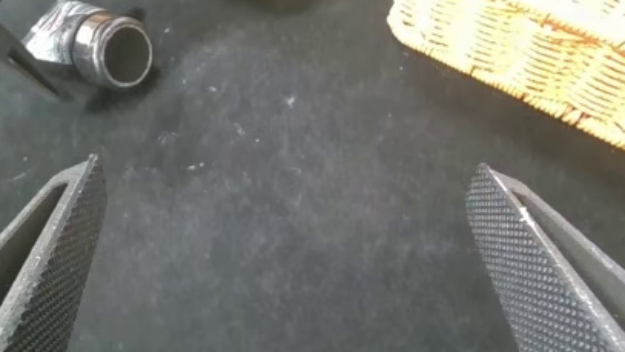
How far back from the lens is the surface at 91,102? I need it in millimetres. Approximately 340 millimetres.
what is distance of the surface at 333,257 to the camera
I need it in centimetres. I'd say 26.5 centimetres.
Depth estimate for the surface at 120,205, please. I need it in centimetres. That's 29.8 centimetres.
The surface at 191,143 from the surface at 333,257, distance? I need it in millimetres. It comes to 118 millimetres.
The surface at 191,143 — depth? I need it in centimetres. The surface at 191,143 sits about 31.1 centimetres away.
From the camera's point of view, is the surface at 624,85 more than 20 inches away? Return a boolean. false
